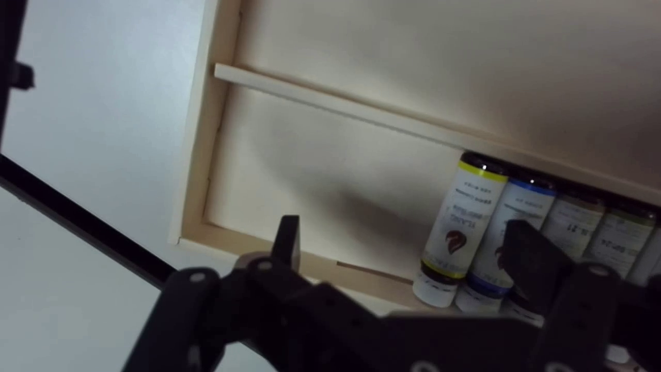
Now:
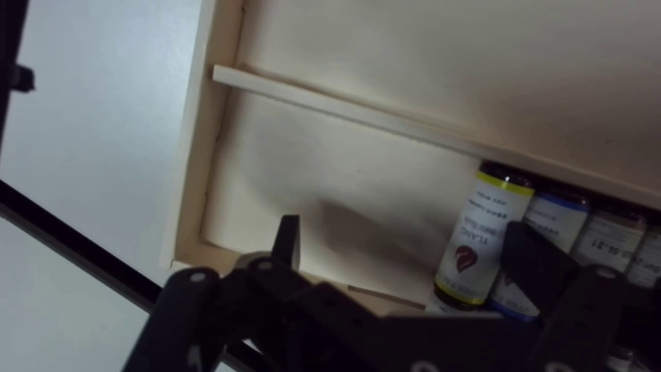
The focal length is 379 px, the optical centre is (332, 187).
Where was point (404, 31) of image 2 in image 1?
[391, 31]
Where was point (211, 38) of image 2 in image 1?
[213, 38]
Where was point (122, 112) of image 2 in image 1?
[130, 106]
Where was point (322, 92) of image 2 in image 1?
[315, 86]
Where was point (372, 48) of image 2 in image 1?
[361, 46]
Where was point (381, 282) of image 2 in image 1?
[371, 260]
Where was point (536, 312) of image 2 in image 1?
[510, 284]
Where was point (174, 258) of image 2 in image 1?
[181, 236]
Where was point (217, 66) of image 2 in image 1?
[218, 64]
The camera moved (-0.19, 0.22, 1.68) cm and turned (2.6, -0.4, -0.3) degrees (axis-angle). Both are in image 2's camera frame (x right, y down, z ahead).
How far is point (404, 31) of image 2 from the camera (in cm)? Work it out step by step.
In image 1: (391, 31)
Lens distortion: small
Corrected for the turn = (391, 31) rotated by (-2.6, 0.4, 0.3) degrees = (393, 51)
Shift in y = 51 - 31 = 20 px
Pixels from centre = 51 - 187 = -136 px
Depth = (focal length · move down - pixels from centre · move ahead) / shift = (379 · 0.22 - (-136) · 1.68) / 20 = (83.38 - (-228.48)) / 20 = 311.86 / 20 = 15.6 cm
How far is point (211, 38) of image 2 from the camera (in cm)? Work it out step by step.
In image 1: (213, 38)
Lens distortion: small
Corrected for the turn = (213, 38) rotated by (-2.6, 0.4, 0.3) degrees = (219, 57)
Shift in y = 57 - 38 = 19 px
Pixels from centre = 57 - 187 = -130 px
Depth = (focal length · move down - pixels from centre · move ahead) / shift = (379 · 0.22 - (-130) · 1.68) / 19 = (83.38 - (-218.4)) / 19 = 301.78 / 19 = 15.9 cm
